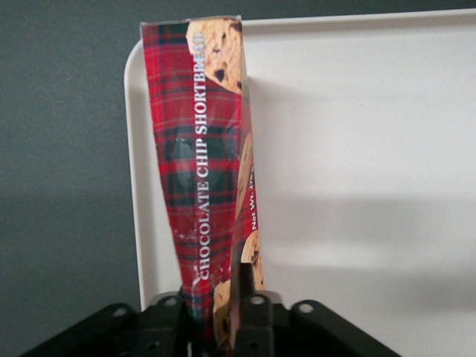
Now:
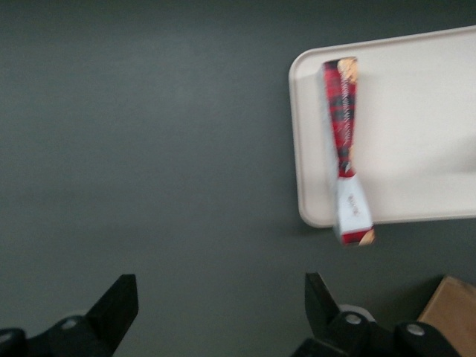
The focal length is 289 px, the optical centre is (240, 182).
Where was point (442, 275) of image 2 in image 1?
out of view
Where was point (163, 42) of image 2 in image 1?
out of view
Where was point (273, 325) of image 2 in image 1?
out of view
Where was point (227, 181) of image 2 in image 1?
out of view
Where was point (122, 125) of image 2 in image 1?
out of view
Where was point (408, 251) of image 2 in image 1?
out of view
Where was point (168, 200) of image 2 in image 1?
out of view
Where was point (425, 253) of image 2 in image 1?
out of view
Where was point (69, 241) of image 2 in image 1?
out of view
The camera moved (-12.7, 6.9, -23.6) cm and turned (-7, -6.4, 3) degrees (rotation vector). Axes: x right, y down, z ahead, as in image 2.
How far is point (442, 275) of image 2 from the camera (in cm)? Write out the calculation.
In image 1: out of view, so can't triangulate
Depth ~ 46.2 cm
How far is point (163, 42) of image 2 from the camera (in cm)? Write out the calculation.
In image 1: out of view, so can't triangulate
Depth ~ 43.6 cm
